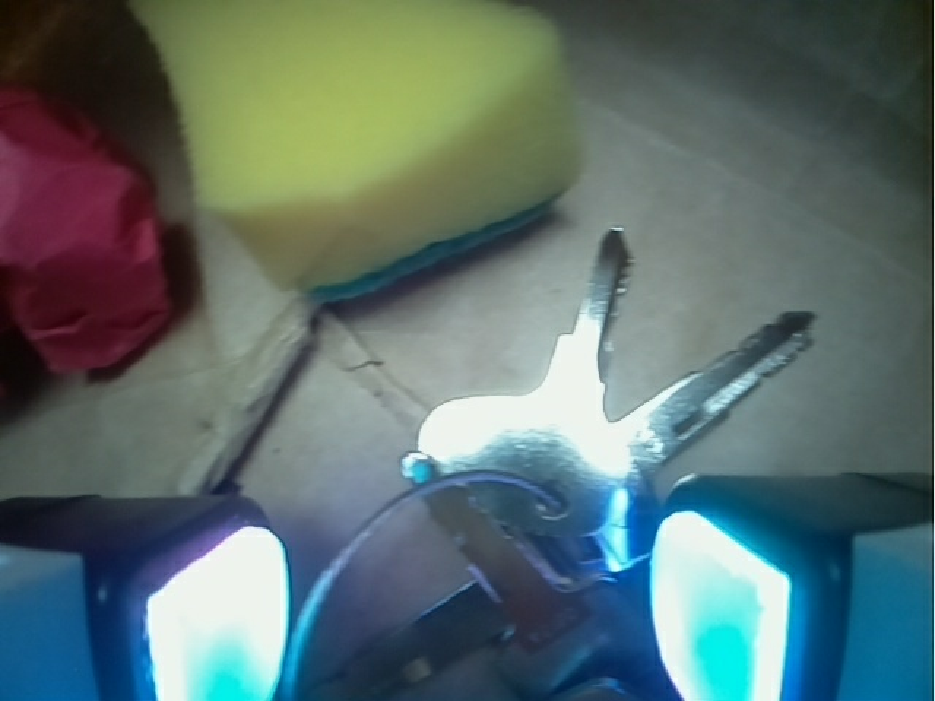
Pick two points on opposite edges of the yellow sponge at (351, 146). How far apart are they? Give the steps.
Physical size: about 5.0 cm
Endpoints: (187, 146), (579, 146)
Size in the image = 579 - 187 = 392 px
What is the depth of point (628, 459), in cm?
7.7
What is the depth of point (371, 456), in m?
0.081
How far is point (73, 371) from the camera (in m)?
0.085
